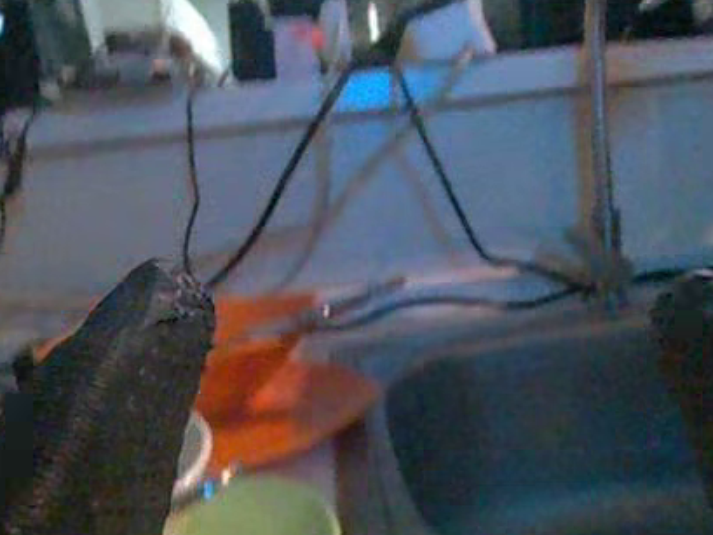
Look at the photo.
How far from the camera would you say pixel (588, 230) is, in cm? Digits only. 64.7
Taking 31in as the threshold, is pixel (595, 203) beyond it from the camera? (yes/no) No
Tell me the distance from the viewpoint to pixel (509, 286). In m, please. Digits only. 0.662
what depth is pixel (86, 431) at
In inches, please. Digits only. 2.6
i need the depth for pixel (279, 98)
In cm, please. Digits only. 61.8
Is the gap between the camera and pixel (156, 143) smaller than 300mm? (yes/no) No
